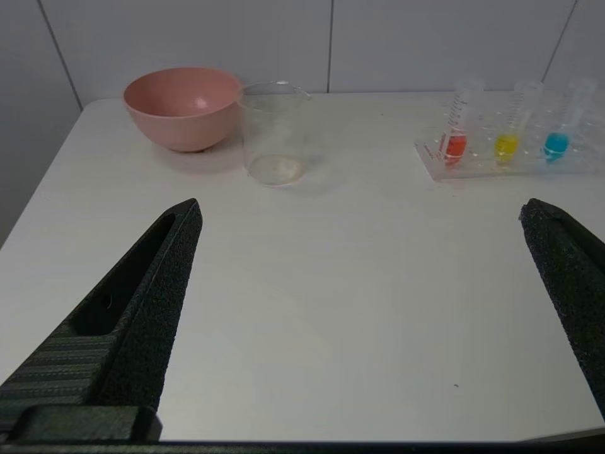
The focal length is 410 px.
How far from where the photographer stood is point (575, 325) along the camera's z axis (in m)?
0.09

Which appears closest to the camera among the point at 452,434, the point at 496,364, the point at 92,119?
the point at 452,434

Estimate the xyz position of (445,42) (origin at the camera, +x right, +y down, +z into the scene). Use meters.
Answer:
(0.235, -0.303, 0.648)

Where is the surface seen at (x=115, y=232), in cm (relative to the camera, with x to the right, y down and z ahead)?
(-20.0, 0.6, 44.7)

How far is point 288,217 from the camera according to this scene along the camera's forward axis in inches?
18.21

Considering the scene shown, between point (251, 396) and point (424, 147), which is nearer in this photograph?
point (251, 396)

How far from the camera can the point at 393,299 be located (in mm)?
382

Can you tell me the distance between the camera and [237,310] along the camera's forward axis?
1.233 ft

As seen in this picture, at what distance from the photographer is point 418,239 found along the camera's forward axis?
0.44 meters

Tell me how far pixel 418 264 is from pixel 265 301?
0.16 meters

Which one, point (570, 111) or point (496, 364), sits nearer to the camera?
point (496, 364)

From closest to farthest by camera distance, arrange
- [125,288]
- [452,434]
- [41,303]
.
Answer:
[125,288] < [452,434] < [41,303]

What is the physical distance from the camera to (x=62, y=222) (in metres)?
0.46

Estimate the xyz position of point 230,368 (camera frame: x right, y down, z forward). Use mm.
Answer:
(-58, 115, 336)

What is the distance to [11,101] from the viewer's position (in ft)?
2.17

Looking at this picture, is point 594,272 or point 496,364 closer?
point 594,272

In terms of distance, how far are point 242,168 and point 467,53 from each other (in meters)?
0.44

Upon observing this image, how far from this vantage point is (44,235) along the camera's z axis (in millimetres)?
446

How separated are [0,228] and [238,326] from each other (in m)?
0.74

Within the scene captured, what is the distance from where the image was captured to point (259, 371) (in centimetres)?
33.4

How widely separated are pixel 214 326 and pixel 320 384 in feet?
0.35

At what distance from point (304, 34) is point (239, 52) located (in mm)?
105

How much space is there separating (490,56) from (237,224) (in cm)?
53.4
